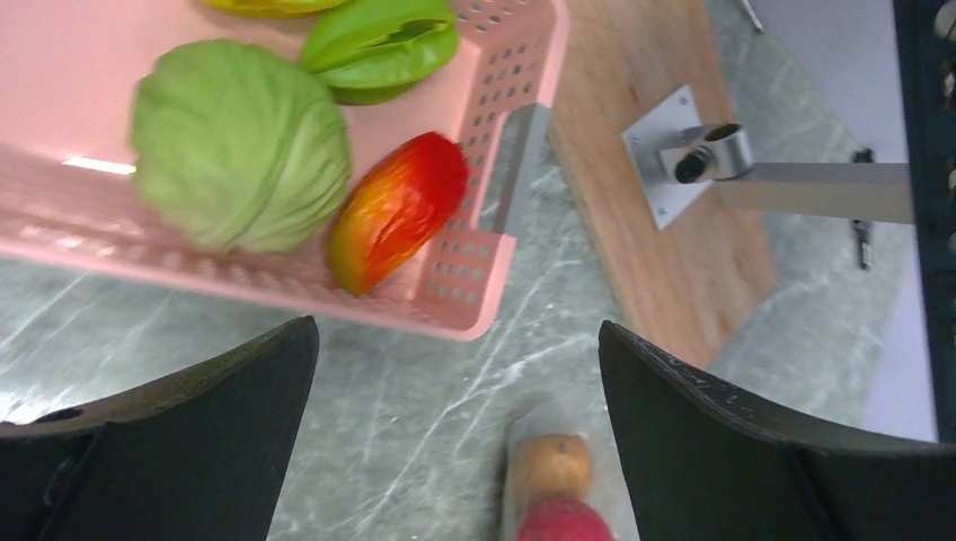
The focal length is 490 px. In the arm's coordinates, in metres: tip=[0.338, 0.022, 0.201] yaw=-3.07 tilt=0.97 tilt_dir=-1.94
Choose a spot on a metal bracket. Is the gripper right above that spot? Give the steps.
Metal bracket: at (672, 117)
Spot straight below the gripper: (341, 296)
Gap right in the picture ≈ 0.313 m
Gap up in the picture ≈ 0.147 m
Picture right, in the arm's axes = (cos(yaw), sin(yaw)) = (cos(-3.07), sin(-3.07)) = (-0.997, -0.072)
Picture up, in the arm's axes = (-sin(yaw), cos(yaw)) = (0.072, -0.997)
Move = gap right × picture right + gap up × picture up = 0.313 × (-0.997, -0.072) + 0.147 × (0.072, -0.997) = (-0.301, -0.169) m
Target = tip + move = (0.338, 0.022) + (-0.301, -0.169) = (0.037, -0.147) m
Distance to move = √((-0.301)² + (-0.169)²) = 0.345 m
Lined up (within 0.02 m)? 0.345 ≥ 0.02, so no
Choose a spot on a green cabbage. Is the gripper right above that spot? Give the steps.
Green cabbage: at (237, 134)
Spot straight below the gripper: (341, 296)
Gap right in the picture ≈ -0.051 m
Gap up in the picture ≈ 0.073 m
Picture right, in the arm's axes = (cos(yaw), sin(yaw)) = (cos(-3.07), sin(-3.07)) = (-0.997, -0.072)
Picture up, in the arm's axes = (-sin(yaw), cos(yaw)) = (0.072, -0.997)
Move = gap right × picture right + gap up × picture up = -0.051 × (-0.997, -0.072) + 0.073 × (0.072, -0.997) = (0.056, -0.069) m
Target = tip + move = (0.338, 0.022) + (0.056, -0.069) = (0.394, -0.047) m
Distance to move = √(0.056² + (-0.069)²) = 0.089 m
Lined up (within 0.02 m)? 0.089 ≥ 0.02, so no
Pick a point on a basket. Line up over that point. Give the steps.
Basket: at (81, 47)
Spot straight below the gripper: (341, 296)
Gap right in the picture ≈ -0.113 m
Gap up in the picture ≈ 0.122 m
Picture right, in the arm's axes = (cos(yaw), sin(yaw)) = (cos(-3.07), sin(-3.07)) = (-0.997, -0.072)
Picture up, in the arm's axes = (-sin(yaw), cos(yaw)) = (0.072, -0.997)
Move = gap right × picture right + gap up × picture up = -0.113 × (-0.997, -0.072) + 0.122 × (0.072, -0.997) = (0.121, -0.113) m
Target = tip + move = (0.338, 0.022) + (0.121, -0.113) = (0.459, -0.091) m
Distance to move = √(0.121² + (-0.113)²) = 0.166 m
Lined up before moving (within 0.02 m)? 0.166 ≥ 0.02, so no
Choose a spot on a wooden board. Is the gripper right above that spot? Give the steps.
Wooden board: at (691, 273)
Spot straight below the gripper: (341, 296)
Gap right in the picture ≈ 0.365 m
Gap up in the picture ≈ 0.003 m
Picture right, in the arm's axes = (cos(yaw), sin(yaw)) = (cos(-3.07), sin(-3.07)) = (-0.997, -0.072)
Picture up, in the arm's axes = (-sin(yaw), cos(yaw)) = (0.072, -0.997)
Move = gap right × picture right + gap up × picture up = 0.365 × (-0.997, -0.072) + 0.003 × (0.072, -0.997) = (-0.364, -0.029) m
Target = tip + move = (0.338, 0.022) + (-0.364, -0.029) = (-0.026, -0.007) m
Distance to move = √((-0.364)² + (-0.029)²) = 0.365 m
Lined up (within 0.02 m)? 0.365 ≥ 0.02, so no
